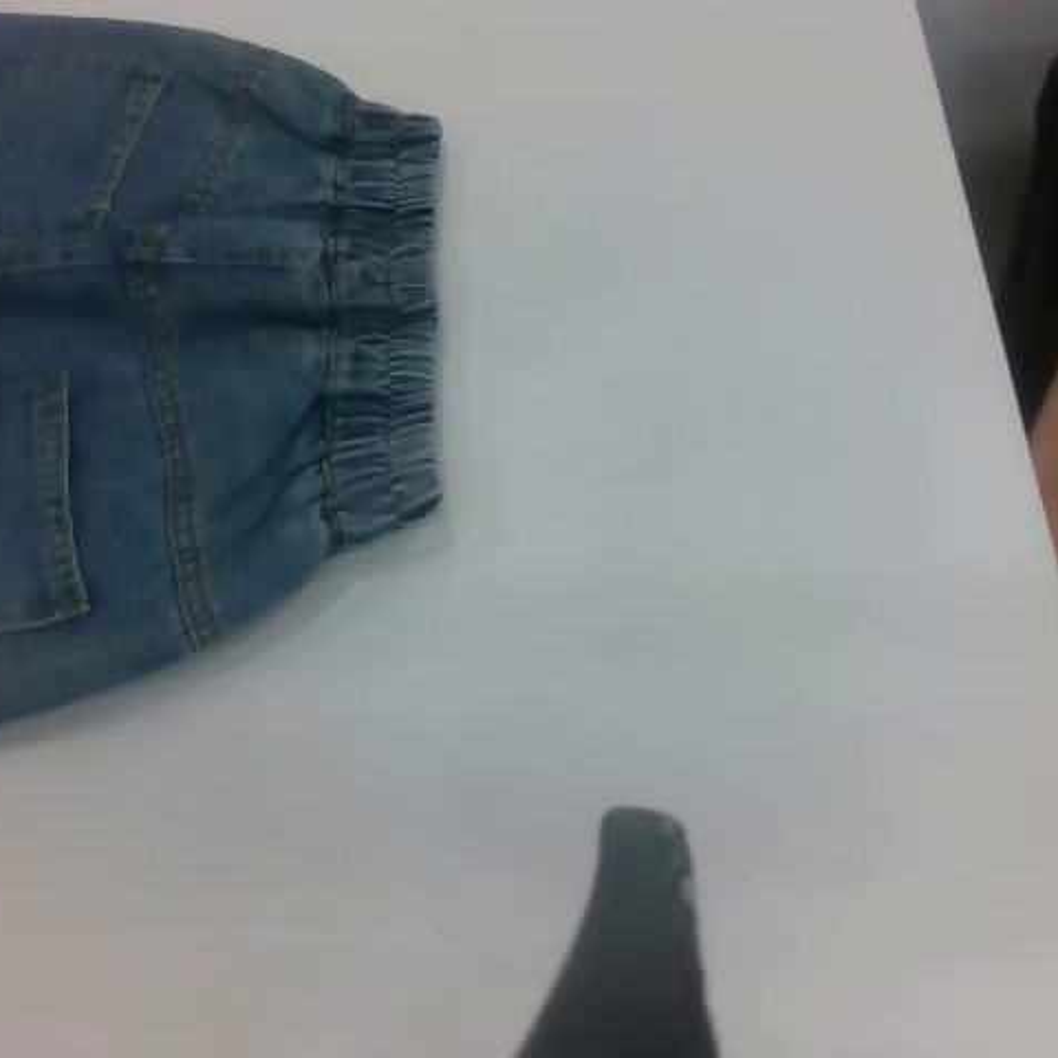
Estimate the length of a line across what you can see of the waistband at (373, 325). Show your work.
True size ≈ 3.9 cm
Opposite edges: (334, 325), (436, 327)
Size in pixels = √((436 - 334)² + (327 - 325)²) = 102 px
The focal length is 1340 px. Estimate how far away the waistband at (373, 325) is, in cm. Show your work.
Distance from the camera = focal length · true size / size in pixels = 1340 · 3.9 / 102 = 51.2 cm
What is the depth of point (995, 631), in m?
0.455
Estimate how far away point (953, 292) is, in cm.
54.0
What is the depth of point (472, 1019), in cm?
38.7
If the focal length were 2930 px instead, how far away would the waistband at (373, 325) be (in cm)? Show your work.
Distance from the camera = focal length · true size / size in pixels = 2930 · 3.9 / 102 = 112.0 cm
